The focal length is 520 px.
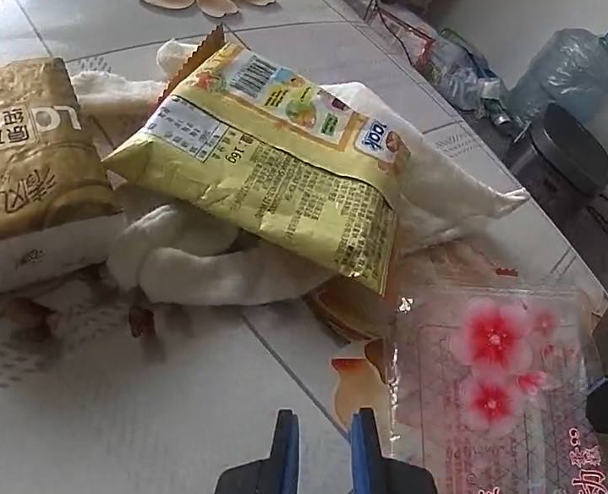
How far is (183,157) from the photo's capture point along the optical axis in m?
0.163

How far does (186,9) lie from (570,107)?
4.477 feet

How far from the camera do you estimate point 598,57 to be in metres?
1.210

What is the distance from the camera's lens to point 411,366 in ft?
0.552

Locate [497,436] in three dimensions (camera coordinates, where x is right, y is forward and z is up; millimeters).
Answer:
(64, 155, -61)

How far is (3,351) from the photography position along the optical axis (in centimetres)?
12.5

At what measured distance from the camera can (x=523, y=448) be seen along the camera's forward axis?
0.501 feet

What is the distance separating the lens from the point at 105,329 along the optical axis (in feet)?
0.466

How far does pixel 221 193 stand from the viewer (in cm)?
16.2

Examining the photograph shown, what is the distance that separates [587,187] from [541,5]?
2.389ft

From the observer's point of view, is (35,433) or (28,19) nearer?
(35,433)

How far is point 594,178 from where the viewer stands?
1.091 m

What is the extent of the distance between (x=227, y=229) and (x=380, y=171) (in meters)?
0.060

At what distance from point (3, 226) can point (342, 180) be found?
111 mm

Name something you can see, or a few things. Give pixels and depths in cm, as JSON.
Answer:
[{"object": "yellow snack bag", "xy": [274, 176], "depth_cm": 17.3}, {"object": "gold tissue pack", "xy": [3, 159], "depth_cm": 12.6}, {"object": "white cloth", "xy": [198, 269], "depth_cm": 15.7}]

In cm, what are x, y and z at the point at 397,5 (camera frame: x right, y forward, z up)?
(27.0, 143.2, 73.3)

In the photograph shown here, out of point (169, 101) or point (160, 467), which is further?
point (169, 101)

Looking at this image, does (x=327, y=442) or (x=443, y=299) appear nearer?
(x=327, y=442)
